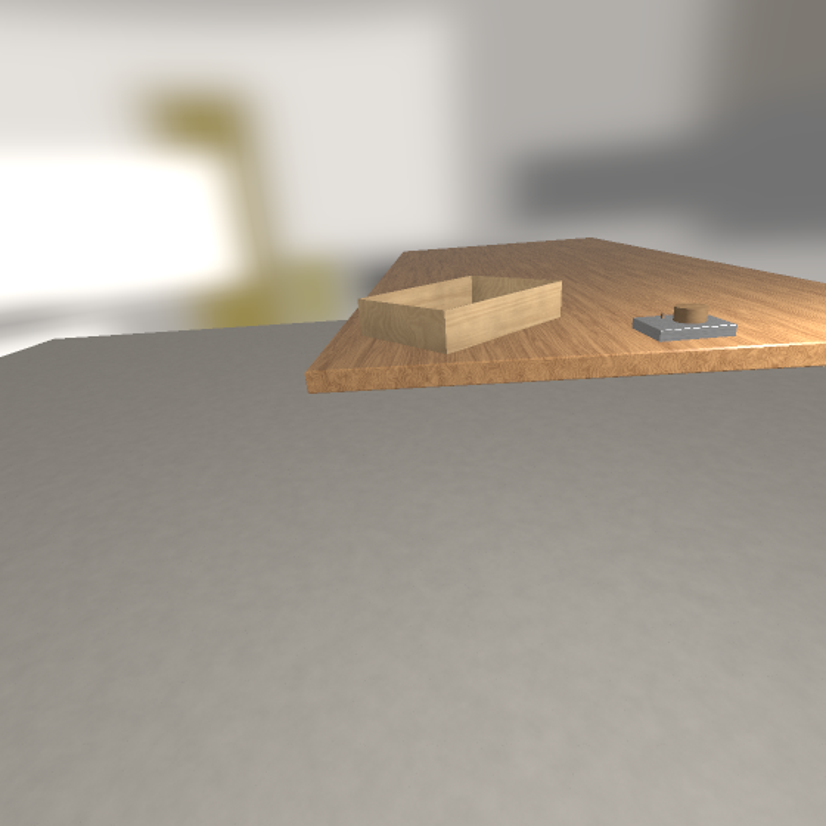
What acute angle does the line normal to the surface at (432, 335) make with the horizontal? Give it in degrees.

0°

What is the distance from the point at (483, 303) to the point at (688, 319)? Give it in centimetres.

25.7 cm

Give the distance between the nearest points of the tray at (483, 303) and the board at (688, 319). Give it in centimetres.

12.2 cm

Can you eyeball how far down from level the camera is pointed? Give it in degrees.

23°

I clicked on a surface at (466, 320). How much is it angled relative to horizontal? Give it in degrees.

90°

